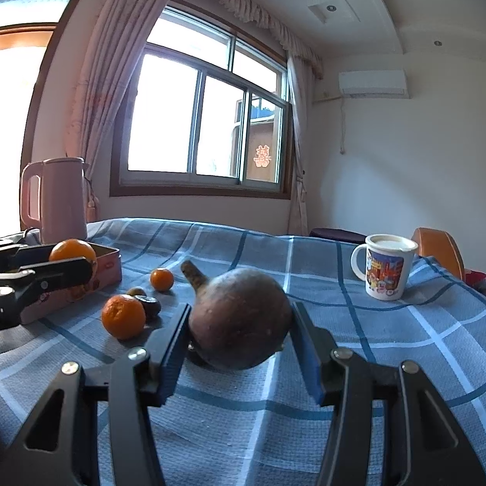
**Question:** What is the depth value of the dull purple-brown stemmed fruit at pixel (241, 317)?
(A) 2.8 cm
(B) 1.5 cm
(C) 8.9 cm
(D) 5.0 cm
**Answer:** C

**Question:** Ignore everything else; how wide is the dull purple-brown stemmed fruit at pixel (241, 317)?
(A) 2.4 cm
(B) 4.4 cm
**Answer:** B

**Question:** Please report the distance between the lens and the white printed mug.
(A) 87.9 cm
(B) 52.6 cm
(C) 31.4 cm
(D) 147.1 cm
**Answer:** C

